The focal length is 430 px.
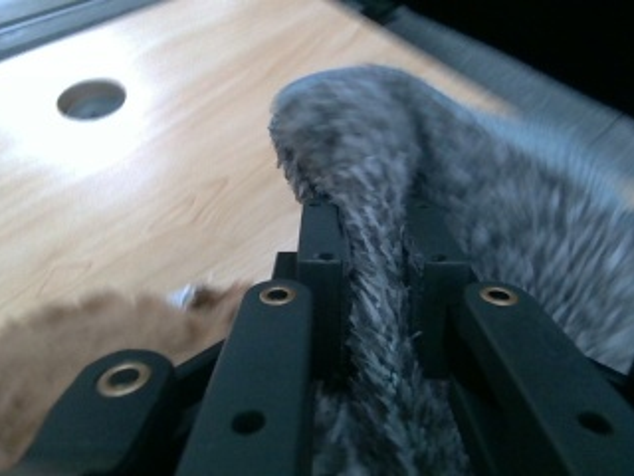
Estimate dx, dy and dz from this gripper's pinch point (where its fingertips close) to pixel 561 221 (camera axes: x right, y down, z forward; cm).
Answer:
(5.6, 0.0, 0.5)

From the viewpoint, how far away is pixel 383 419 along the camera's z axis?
0.079 meters

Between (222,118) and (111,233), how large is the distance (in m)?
0.121

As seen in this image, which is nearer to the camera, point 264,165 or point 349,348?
point 349,348

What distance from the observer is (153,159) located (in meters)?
0.307

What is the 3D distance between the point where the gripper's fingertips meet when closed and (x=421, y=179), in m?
0.022

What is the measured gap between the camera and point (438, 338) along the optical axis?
8.3 centimetres

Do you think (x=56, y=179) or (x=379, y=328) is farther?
(x=56, y=179)

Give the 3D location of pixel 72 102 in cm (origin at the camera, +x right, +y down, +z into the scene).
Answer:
(-18.7, -10.4, 33.6)

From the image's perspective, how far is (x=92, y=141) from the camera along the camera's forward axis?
1.029 feet

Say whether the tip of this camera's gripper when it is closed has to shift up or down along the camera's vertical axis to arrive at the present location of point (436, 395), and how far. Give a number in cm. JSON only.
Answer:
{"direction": "down", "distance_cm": 3.5}

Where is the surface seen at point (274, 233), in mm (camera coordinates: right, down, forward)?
(-27, -3, 276)

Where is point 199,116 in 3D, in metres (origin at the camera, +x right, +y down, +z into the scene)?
(-0.090, -0.093, 0.334)

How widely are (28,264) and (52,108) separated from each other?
0.139 meters

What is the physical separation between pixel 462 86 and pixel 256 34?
19.2 centimetres

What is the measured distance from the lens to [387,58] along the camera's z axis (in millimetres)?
386

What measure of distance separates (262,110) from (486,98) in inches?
7.52

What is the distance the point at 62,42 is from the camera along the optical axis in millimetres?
375

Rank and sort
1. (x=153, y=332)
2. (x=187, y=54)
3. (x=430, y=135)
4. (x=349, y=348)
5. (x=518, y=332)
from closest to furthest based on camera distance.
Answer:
(x=518, y=332), (x=349, y=348), (x=430, y=135), (x=153, y=332), (x=187, y=54)

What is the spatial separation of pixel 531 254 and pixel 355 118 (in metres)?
0.058

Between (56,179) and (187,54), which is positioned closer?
(56,179)

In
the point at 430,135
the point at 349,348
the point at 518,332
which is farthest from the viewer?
the point at 430,135

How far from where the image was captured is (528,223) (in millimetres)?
113

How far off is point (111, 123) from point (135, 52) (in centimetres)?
8.9

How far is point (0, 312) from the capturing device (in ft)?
0.789

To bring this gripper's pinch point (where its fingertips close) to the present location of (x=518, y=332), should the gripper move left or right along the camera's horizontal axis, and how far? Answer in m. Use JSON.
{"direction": "right", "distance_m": 0.021}

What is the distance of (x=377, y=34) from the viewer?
1.332 feet
